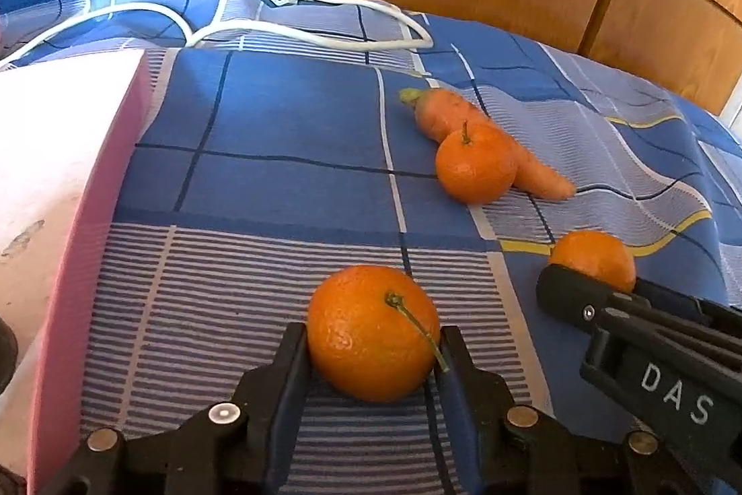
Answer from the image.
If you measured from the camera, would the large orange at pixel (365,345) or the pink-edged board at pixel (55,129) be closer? the large orange
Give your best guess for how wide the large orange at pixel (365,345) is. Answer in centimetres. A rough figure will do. about 4 cm
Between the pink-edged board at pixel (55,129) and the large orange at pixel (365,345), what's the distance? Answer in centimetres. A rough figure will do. about 20 cm
